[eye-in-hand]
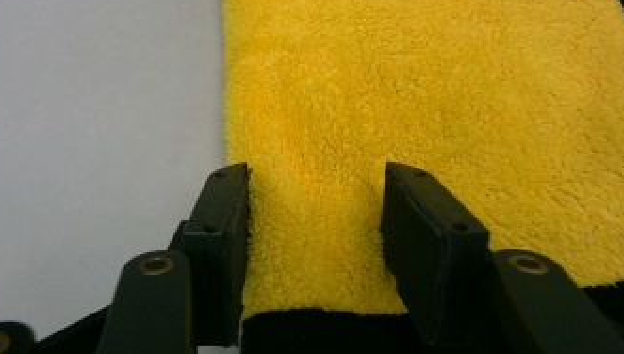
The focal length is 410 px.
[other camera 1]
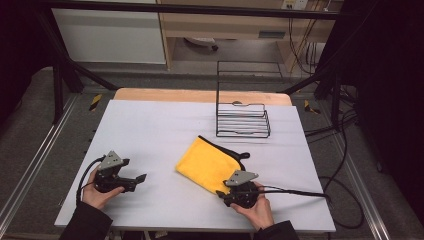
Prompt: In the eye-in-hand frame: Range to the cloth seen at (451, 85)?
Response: About 13.3 cm

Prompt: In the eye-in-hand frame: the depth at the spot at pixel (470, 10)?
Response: About 14.9 cm

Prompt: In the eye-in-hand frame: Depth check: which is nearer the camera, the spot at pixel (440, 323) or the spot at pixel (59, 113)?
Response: The spot at pixel (440, 323)

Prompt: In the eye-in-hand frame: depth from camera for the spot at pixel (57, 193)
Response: About 11.9 cm

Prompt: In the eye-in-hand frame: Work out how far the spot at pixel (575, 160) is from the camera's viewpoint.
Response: About 12.2 cm

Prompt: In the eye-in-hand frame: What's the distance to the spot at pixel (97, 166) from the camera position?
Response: About 12.4 cm

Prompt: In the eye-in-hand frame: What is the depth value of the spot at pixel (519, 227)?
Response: About 9.8 cm

